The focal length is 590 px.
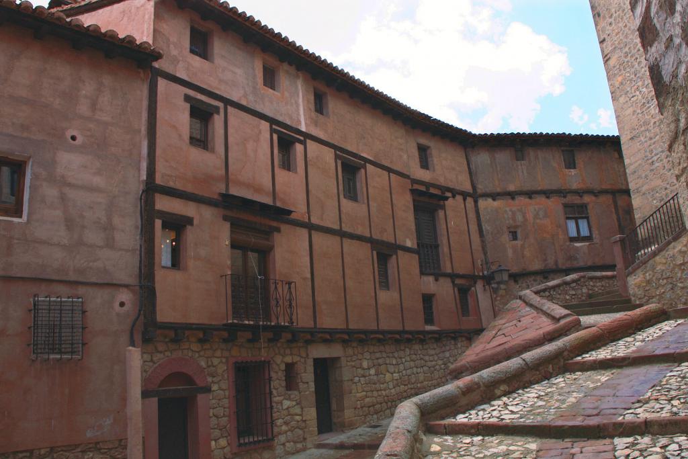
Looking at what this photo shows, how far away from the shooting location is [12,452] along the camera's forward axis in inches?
364

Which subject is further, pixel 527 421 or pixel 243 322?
pixel 243 322

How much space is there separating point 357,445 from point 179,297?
495 cm

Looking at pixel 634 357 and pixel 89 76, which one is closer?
pixel 634 357

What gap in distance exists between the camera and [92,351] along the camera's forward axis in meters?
10.4

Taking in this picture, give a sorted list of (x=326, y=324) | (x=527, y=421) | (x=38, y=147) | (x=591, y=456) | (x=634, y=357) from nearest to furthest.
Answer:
(x=591, y=456)
(x=527, y=421)
(x=634, y=357)
(x=38, y=147)
(x=326, y=324)

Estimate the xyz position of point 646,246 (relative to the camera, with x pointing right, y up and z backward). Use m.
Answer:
(7.95, -0.46, -15.59)

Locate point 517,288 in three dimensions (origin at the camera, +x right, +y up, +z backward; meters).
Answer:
(6.32, -2.16, -21.66)

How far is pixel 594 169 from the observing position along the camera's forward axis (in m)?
23.4

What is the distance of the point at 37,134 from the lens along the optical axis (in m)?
10.7

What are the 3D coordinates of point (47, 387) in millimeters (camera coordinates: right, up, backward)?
(-4904, -2610, -9797)

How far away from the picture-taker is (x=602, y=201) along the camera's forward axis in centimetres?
2288

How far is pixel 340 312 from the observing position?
51.3ft

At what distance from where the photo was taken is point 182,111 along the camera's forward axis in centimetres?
1314

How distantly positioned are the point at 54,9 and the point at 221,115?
530 centimetres

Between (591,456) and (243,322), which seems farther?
(243,322)

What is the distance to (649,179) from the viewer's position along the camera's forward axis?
1762 centimetres

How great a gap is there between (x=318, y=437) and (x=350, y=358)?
7.33 feet

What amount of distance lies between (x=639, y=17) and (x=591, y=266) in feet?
69.0

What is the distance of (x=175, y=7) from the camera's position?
45.0 feet

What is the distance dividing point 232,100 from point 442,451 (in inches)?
408

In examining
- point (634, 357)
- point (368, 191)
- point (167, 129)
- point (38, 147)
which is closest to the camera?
point (634, 357)

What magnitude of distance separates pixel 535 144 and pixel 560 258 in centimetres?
464
